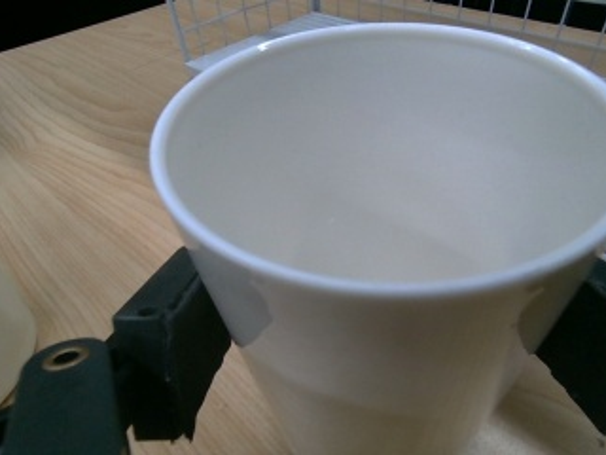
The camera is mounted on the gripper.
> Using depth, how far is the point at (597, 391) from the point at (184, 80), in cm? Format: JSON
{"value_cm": 35.2}
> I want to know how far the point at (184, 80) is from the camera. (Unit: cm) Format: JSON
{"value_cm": 34.9}
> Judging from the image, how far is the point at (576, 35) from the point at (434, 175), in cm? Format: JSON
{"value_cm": 37.4}
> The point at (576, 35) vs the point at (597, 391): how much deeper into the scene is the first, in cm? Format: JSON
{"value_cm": 28.7}
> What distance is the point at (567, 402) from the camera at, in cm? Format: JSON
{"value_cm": 13.1}
